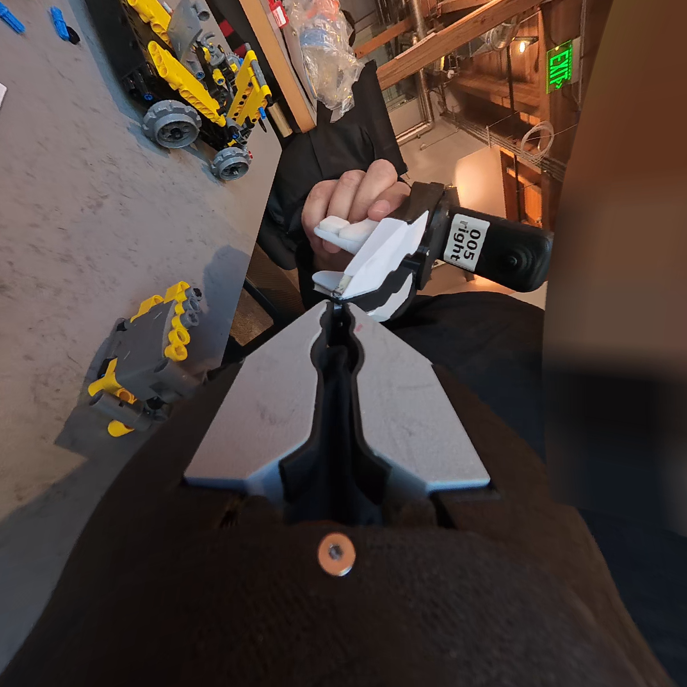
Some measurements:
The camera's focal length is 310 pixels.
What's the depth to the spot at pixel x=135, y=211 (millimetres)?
About 188 millimetres
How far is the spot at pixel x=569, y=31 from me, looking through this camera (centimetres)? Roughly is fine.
About 295 centimetres
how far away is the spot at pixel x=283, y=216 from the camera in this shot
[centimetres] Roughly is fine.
About 106 centimetres
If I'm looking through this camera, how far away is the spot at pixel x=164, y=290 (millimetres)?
About 189 millimetres
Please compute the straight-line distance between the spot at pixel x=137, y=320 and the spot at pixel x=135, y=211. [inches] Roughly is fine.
About 4 inches
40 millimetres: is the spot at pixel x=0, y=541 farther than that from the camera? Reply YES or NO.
YES
